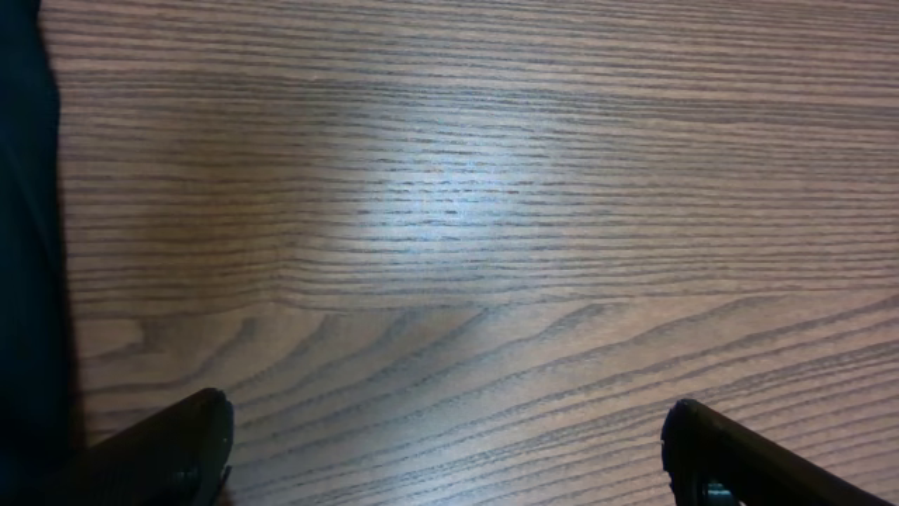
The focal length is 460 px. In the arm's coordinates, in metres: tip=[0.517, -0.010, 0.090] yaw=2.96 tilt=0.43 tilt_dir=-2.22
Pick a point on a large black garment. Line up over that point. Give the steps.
Large black garment: at (35, 415)
Going straight down, the gripper lands at: (402, 319)
Offset right in the picture ≈ -0.122 m
Offset up in the picture ≈ -0.024 m
Picture right, in the arm's axes = (cos(yaw), sin(yaw)) = (cos(2.96), sin(2.96)) = (-0.984, 0.181)
Picture up, in the arm's axes = (-sin(yaw), cos(yaw)) = (-0.181, -0.984)
Move = offset right × picture right + offset up × picture up = -0.122 × (-0.984, 0.181) + (-0.024) × (-0.181, -0.984) = (0.124, 0.002) m
New position = tip + move = (0.517, -0.010) + (0.124, 0.002) = (0.641, -0.008) m
Length of the move = √(0.124² + 0.002²) = 0.124 m
Lined up to begin with (within 0.02 m)? 0.124 ≥ 0.02, so no
